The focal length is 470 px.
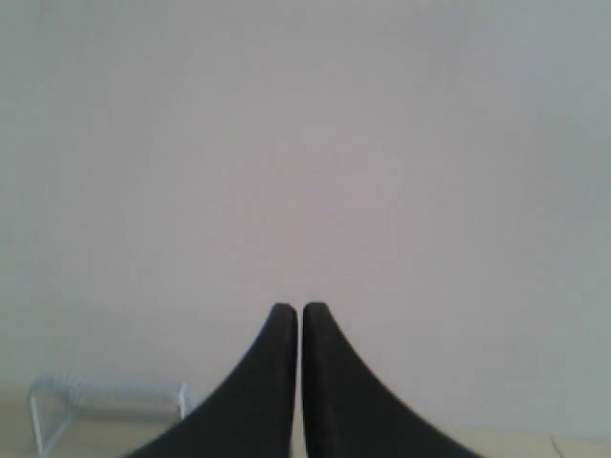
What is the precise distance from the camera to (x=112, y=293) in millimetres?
690

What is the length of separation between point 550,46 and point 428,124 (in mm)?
156

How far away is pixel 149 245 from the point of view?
2.149 feet

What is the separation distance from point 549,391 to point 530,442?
0.086 metres

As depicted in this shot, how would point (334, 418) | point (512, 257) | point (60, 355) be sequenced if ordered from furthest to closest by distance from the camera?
point (60, 355) > point (512, 257) > point (334, 418)

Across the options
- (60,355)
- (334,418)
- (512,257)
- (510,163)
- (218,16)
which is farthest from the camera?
(60,355)

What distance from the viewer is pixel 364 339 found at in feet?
2.301

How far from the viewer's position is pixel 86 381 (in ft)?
2.020

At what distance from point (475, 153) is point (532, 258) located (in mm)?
166

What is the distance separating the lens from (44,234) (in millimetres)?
658

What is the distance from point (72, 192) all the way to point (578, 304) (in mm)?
698

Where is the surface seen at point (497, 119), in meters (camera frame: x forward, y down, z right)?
(0.564, -0.132, 0.230)

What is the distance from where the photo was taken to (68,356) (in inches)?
29.16

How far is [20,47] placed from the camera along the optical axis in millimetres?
563

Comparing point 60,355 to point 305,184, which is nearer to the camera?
point 305,184

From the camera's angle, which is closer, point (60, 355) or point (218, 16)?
point (218, 16)

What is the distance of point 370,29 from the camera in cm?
53.7

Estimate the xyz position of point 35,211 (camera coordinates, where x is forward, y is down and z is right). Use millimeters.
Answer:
(645, -24, -366)

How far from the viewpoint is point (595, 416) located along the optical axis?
72.1cm

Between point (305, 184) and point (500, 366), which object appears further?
point (500, 366)

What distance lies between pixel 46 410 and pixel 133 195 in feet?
1.054

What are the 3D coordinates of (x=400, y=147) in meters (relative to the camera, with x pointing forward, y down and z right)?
(0.583, -0.101, 0.118)

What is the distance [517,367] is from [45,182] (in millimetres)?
705
